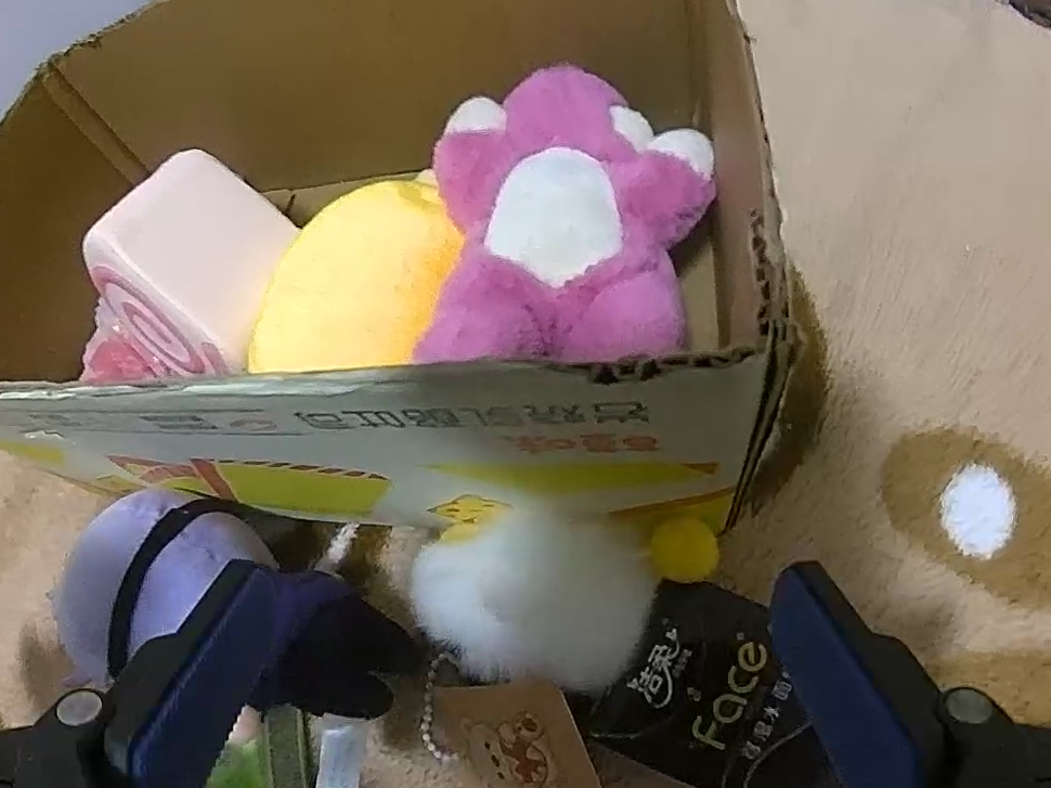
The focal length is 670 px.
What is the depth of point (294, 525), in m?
0.21
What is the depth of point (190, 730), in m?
0.07
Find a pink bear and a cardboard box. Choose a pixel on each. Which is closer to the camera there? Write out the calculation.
Pink bear: pixel (569, 229), depth ≈ 15.9 cm
Cardboard box: pixel (332, 414), depth ≈ 10.3 cm
Depths: 10.3 < 15.9
Answer: cardboard box
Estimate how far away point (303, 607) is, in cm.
15.7
